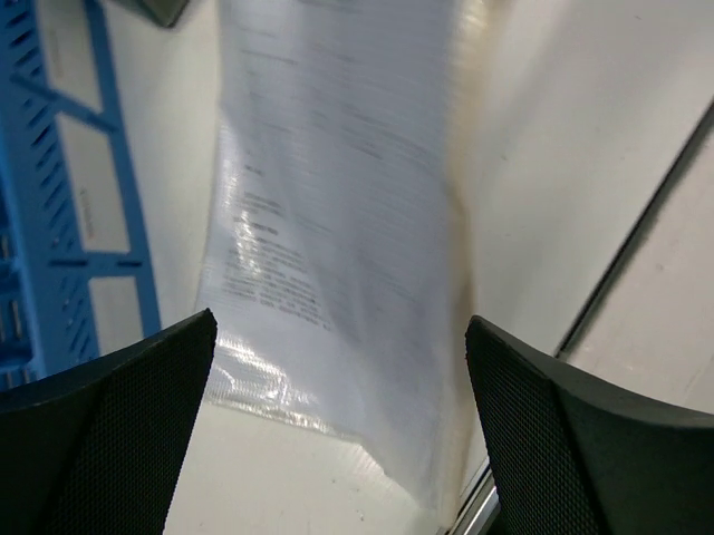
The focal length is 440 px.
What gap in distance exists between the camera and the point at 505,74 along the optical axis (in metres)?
0.329

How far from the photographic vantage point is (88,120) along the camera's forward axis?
28.6 centimetres

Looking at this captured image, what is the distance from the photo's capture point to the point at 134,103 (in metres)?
0.342

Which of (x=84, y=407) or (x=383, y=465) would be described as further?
(x=383, y=465)

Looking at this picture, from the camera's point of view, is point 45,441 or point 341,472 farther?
point 341,472

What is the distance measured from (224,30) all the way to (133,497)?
344mm

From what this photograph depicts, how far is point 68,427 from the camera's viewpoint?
75 millimetres

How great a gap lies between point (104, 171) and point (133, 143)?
59 mm

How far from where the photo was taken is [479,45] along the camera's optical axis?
330mm

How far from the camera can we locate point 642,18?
324 mm

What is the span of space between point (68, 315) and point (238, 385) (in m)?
0.136

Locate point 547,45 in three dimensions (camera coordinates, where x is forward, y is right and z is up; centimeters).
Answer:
(32.8, 14.6, 17.1)

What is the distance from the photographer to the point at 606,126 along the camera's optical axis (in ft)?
1.069

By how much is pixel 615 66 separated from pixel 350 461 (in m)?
0.361

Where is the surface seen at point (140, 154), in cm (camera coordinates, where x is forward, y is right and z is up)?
(34.2, -17.0, 9.2)

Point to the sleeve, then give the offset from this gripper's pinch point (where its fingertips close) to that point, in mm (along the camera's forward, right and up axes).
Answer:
(335, 223), offset (187, -10, 54)

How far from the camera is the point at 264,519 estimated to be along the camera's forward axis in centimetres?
33.5

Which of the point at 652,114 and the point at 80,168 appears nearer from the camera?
the point at 80,168
